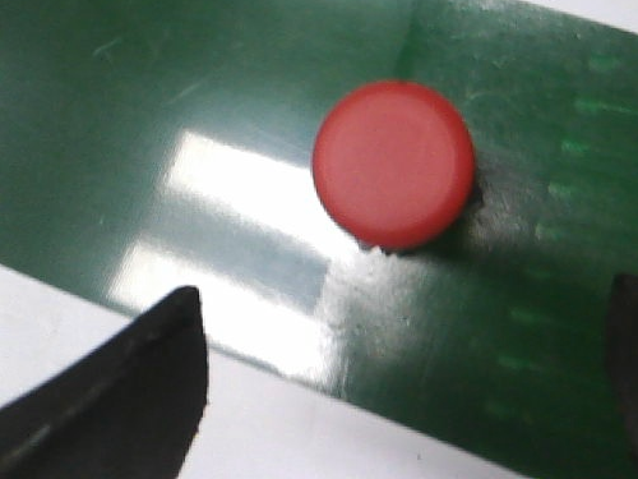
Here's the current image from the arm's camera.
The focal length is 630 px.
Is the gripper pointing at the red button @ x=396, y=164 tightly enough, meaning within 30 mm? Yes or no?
Yes
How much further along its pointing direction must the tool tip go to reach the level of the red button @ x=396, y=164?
Estimated 3.7 cm.
